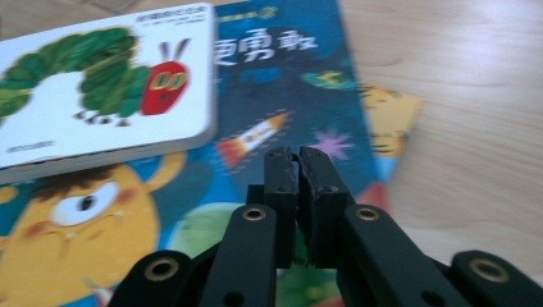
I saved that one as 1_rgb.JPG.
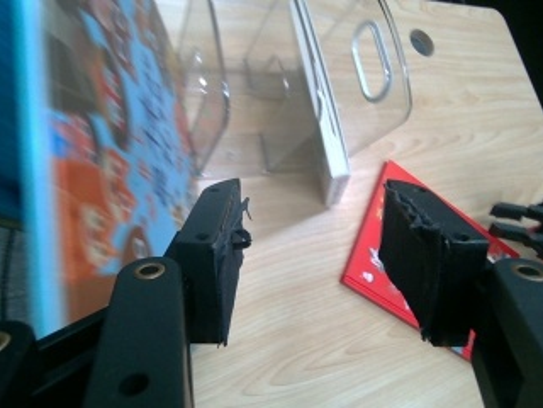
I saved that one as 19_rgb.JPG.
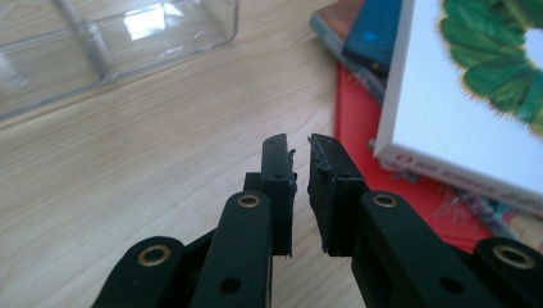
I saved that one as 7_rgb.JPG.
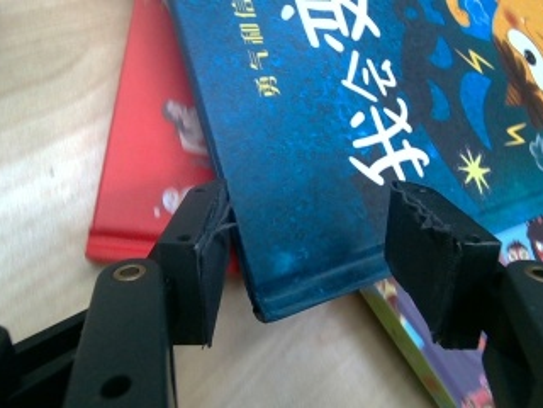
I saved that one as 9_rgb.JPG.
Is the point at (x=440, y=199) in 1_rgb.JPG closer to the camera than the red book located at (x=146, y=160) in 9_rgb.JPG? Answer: no
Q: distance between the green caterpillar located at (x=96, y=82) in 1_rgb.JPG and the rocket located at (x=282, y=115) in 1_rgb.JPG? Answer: 0.120 meters
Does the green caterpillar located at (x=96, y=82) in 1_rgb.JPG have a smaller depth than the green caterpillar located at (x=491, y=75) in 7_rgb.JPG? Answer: no
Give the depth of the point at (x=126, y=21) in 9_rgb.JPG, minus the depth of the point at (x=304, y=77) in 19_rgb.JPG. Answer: -0.184 meters
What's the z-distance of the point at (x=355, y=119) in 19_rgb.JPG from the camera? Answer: 0.381 meters
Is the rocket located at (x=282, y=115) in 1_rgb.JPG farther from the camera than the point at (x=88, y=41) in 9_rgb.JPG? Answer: yes
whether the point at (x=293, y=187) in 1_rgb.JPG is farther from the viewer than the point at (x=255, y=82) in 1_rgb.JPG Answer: no
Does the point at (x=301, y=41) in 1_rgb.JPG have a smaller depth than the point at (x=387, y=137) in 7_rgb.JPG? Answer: no
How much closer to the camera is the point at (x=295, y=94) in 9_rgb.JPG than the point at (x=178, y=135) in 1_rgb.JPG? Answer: 0.028 meters
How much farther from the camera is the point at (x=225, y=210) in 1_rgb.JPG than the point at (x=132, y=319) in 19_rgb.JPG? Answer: 0.068 meters
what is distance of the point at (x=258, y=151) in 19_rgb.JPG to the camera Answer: 0.408 meters
